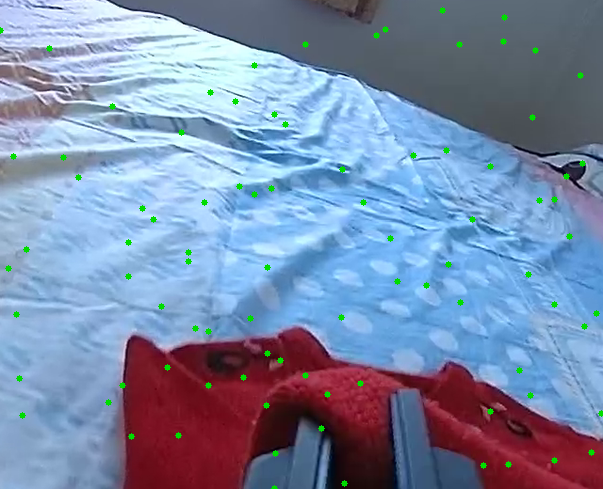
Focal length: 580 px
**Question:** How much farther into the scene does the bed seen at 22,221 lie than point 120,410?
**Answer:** 11.6 centimeters

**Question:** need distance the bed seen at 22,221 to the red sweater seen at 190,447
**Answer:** 26.5 centimeters

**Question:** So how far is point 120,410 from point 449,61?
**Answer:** 215.3 centimeters

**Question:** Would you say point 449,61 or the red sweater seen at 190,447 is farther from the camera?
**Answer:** point 449,61

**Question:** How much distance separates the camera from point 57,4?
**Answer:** 108.3 centimeters

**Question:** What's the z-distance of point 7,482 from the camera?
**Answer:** 25.2 centimeters

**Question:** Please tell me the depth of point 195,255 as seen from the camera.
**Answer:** 49.5 centimeters

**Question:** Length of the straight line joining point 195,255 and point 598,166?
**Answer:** 135.0 centimeters

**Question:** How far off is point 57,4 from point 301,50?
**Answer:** 121.2 centimeters

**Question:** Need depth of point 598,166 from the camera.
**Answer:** 145.5 centimeters

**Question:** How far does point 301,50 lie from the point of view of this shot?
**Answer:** 214.9 centimeters

